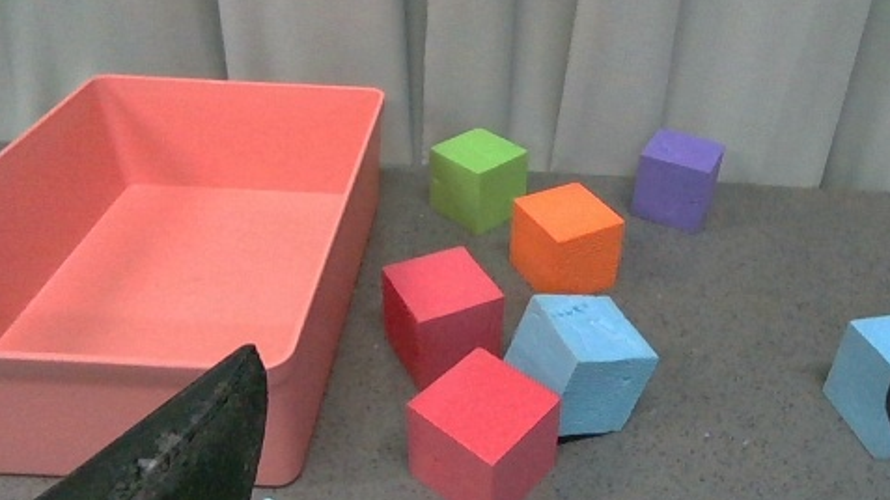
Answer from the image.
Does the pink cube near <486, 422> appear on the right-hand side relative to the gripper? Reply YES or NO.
NO.
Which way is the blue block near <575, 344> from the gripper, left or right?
Right.
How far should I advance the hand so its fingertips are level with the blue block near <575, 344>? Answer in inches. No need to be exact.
Roughly 10 in.
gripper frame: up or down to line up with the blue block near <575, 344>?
Down.
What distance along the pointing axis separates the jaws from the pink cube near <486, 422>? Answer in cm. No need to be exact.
Roughly 21 cm.
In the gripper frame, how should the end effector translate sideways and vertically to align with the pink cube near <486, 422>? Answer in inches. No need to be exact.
1 in to the left, then 8 in down.
